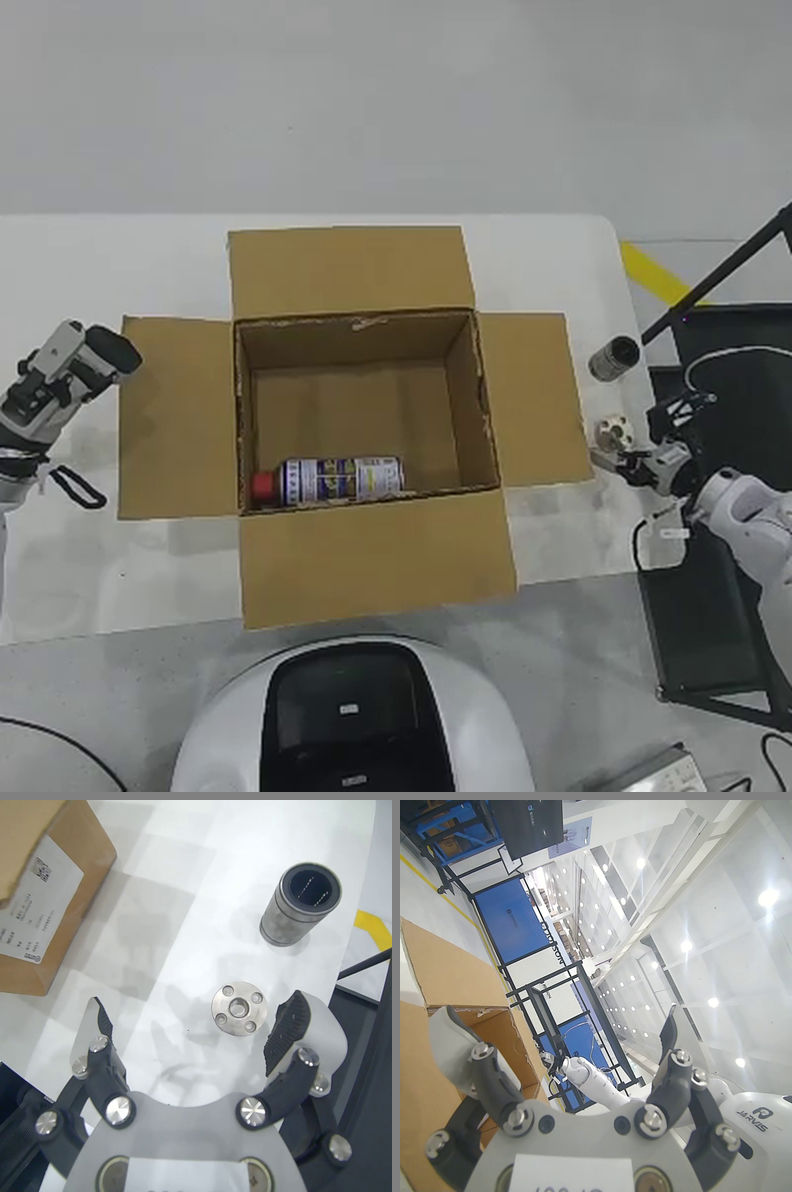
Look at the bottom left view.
Is it more than 2 inches from the camera to the upright grey metal cylinder located at <301, 908>? Reply YES or NO. YES
Q: distance between the upright grey metal cylinder located at <301, 908> and the surface at <383, 1039>? Tell me briefly. ~16.6 inches
depth check: the surface at <254, 1079> vs the surface at <376, 838>, which is farther
Answer in a sentence. The surface at <376, 838> is the farther one.
What is the true 3D distance from the surface at <254, 1079> to the surface at <376, 838>? Answer in a sentence. It comes to 61.2 inches.
